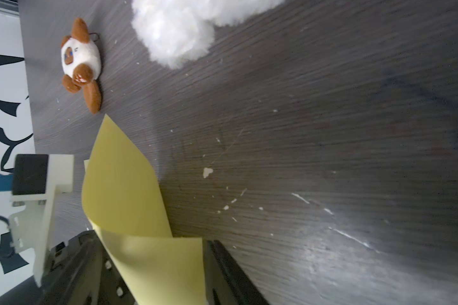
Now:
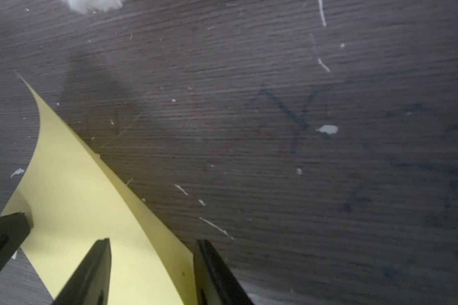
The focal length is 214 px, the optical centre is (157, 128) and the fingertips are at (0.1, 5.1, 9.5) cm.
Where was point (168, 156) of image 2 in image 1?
[280, 166]
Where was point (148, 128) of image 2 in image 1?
[254, 141]
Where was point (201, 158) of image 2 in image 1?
[318, 165]
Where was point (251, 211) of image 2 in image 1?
[400, 223]
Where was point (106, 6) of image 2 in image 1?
[196, 57]
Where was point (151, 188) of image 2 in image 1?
[266, 197]
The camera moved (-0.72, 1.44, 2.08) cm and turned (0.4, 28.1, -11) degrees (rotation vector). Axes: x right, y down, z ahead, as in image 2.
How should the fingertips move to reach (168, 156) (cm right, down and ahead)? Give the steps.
In image 1: (280, 166)
Lens distortion: small
With the camera's turn undone = (280, 166) rotated by (-0.4, -28.1, 11) degrees = (156, 173)
Shift in y = 173 - 156 = 17 px
Pixels from centre = 173 - 128 = 45 px
Depth = (focal length * move down - pixels from centre * move ahead) / shift = (214 * 1.44 - 45 * 2.08) / 17 = (308.16 - 93.6) / 17 = 214.56 / 17 = 12.6 cm
Right of the camera = (x - centre x) * depth / focal length = (168 - 157) * 12.6 / 214 = 0.6 cm
Down from the camera = (y - centre y) * depth / focal length = (156 - 128) * 12.6 / 214 = 1.6 cm
From the fingertips = (right, down, depth) - fingertips = (0.6, 1.6, 12.6) - (0.1, 5.1, 9.5) = (0.5, -3.5, 3.1) cm
Between the fingers? no
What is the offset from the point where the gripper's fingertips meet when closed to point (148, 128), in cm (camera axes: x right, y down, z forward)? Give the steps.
In image 1: (254, 141)
Lens distortion: small
With the camera's turn undone = (254, 141) rotated by (-0.4, -28.1, 11) degrees = (140, 148)
Shift in y = 148 - 128 = 20 px
Pixels from centre = 148 - 128 = 20 px
Depth = (focal length * move down - pixels from centre * move ahead) / shift = (214 * 1.44 - 20 * 2.08) / 20 = (308.16 - 41.6) / 20 = 266.56 / 20 = 13.3 cm
Right of the camera = (x - centre x) * depth / focal length = (148 - 157) * 13.3 / 214 = -0.6 cm
Down from the camera = (y - centre y) * depth / focal length = (128 - 128) * 13.3 / 214 = 0.0 cm
From the fingertips = (right, down, depth) - fingertips = (-0.6, 0.0, 13.3) - (0.1, 5.1, 9.5) = (-0.7, -5.1, 3.8) cm
Between the fingers? no
